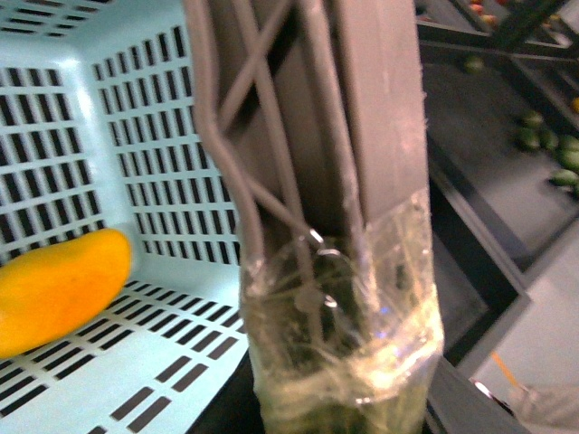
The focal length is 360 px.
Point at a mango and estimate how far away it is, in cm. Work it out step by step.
Position in the image: (59, 289)
Edges: (44, 248), (76, 329)
Size in pixels = sqrt((76 - 44)**2 + (329 - 248)**2) = 87 px
Real size ~ 6.3 cm
Distance = focal length * real size / size in pixels = 360 * 6.3 / 87 = 26.1 cm
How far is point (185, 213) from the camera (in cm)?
29.8
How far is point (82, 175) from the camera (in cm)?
29.6
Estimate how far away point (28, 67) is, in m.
0.26
